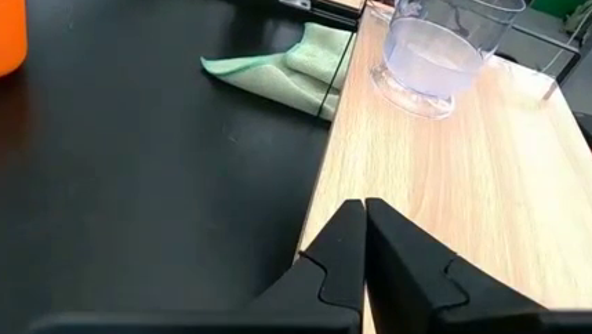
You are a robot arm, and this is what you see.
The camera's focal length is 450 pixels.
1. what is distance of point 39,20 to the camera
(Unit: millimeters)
489 millimeters
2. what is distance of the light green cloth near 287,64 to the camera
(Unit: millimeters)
551 millimeters
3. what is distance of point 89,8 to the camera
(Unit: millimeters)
533 millimeters
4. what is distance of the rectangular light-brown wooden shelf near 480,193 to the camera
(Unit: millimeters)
252 millimeters
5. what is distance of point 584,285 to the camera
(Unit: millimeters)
220 millimeters
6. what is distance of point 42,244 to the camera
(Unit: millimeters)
314 millimeters
